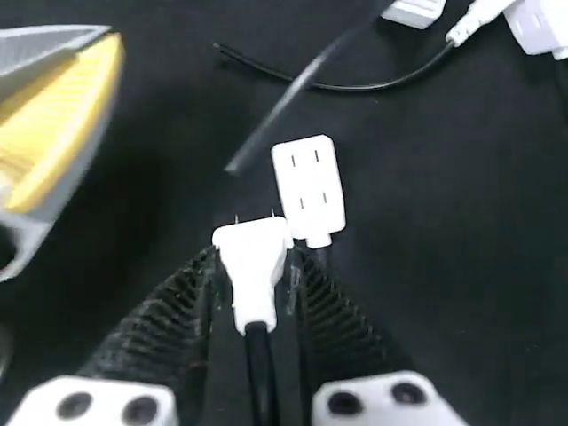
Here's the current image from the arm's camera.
In reality, the outlet socket is 3.2 cm wide.
The distance between the lens and the white two-prong plug is 12.5 cm.
The longest measurement of the outlet socket is around 5.7 cm.
The black tabletop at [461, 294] and the white two-prong plug at [252, 266] sit about 16.1 cm from each other.
Along the camera's viewing axis, the outlet socket is 20.4 cm out.
